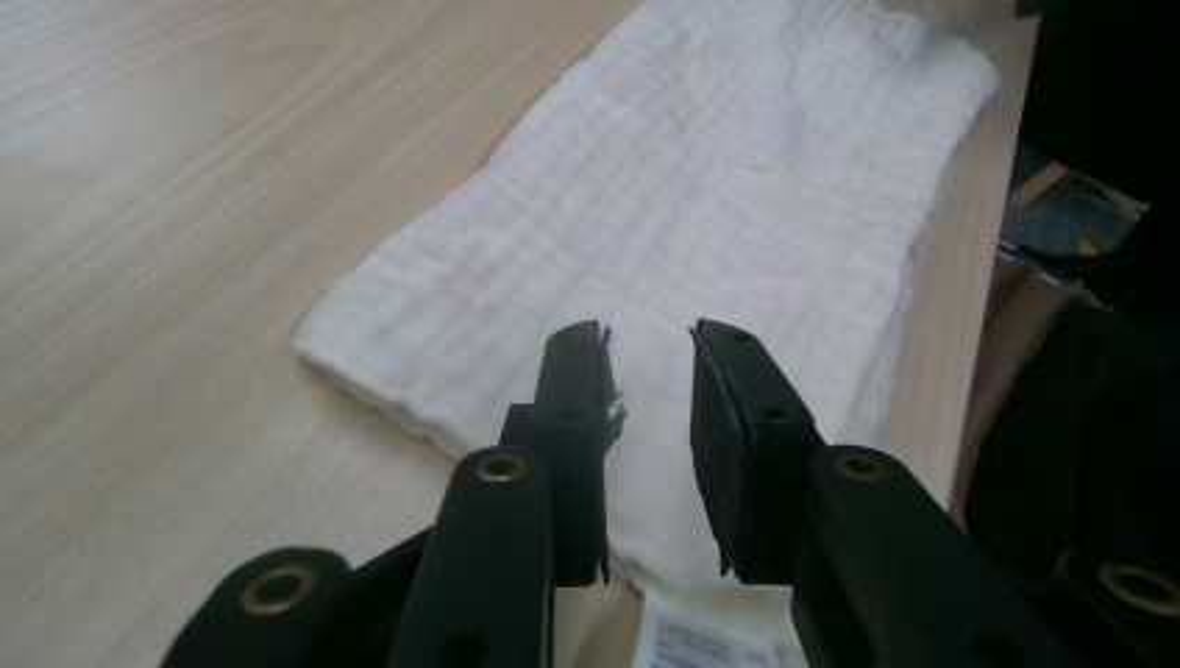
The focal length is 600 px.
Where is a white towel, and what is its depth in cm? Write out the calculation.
Pixel: (705, 187)
Edge pixels: (519, 122), (892, 374)
Size in pixels = √((892 − 519)² + (374 − 122)²) = 450 px
Real size ≈ 14.2 cm
Distance from the camera = focal length × real size / size in pixels = 600 × 14.2 / 450 = 18.9 cm
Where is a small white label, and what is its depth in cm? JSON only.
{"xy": [699, 638], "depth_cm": 13.2}
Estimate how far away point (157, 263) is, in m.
0.150
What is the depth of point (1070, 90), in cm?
116.3
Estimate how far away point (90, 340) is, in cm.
13.7
